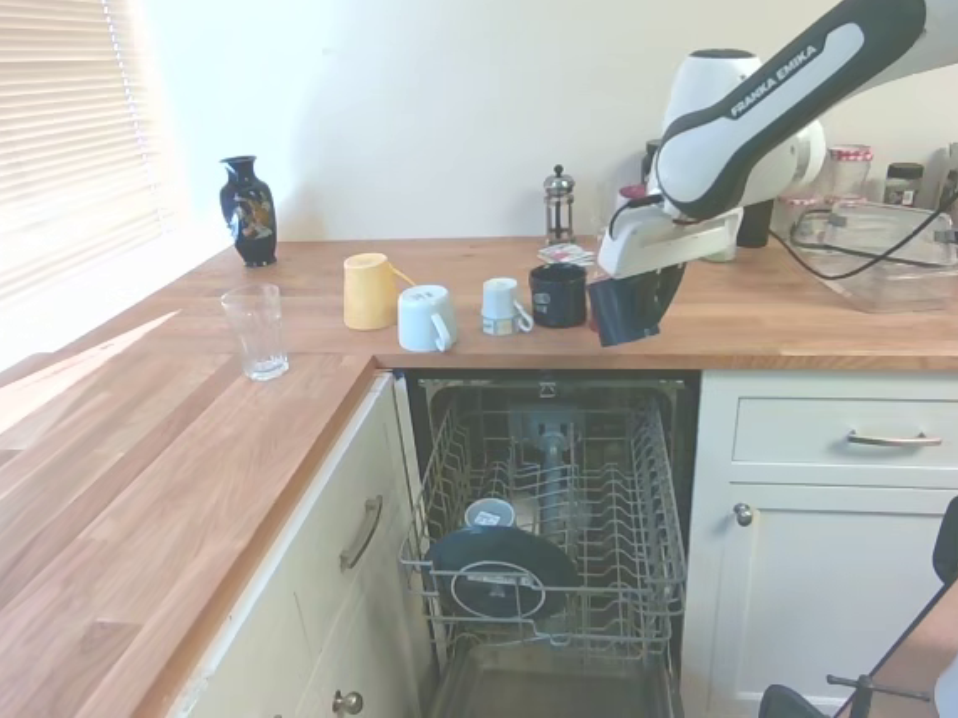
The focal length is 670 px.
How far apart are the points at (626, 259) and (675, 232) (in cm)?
7.4
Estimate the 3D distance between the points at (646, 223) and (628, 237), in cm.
2.7
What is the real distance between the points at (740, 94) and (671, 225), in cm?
23.2
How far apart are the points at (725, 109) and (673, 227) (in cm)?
22.4
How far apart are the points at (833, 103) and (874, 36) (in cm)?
5.6
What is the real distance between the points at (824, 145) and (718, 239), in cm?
20.5
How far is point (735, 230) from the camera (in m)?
0.852
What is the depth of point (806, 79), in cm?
53.0
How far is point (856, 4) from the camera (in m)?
0.494
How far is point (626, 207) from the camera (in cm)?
75.8
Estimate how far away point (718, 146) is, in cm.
59.6
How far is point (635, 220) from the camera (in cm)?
76.1
